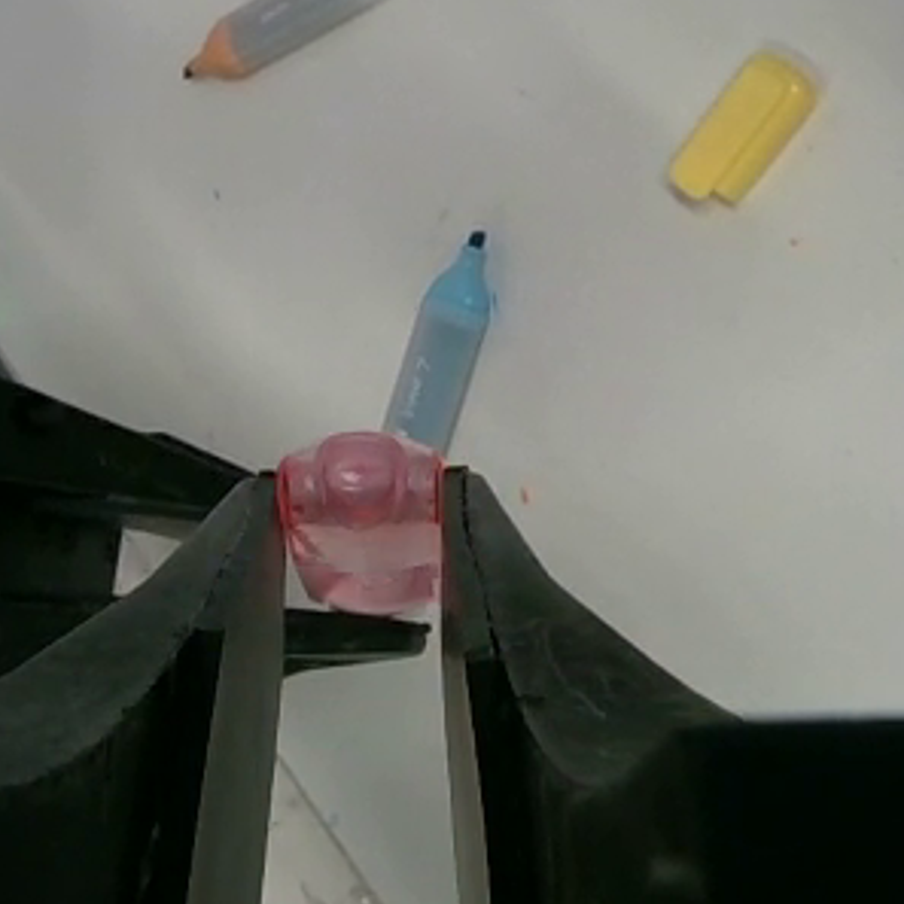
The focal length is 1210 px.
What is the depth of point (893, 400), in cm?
32.8
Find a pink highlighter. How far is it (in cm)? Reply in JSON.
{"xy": [363, 488], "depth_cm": 14.0}
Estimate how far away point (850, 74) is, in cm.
33.8
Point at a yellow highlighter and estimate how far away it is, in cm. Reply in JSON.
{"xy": [771, 92], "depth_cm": 33.5}
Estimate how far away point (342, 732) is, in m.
0.425
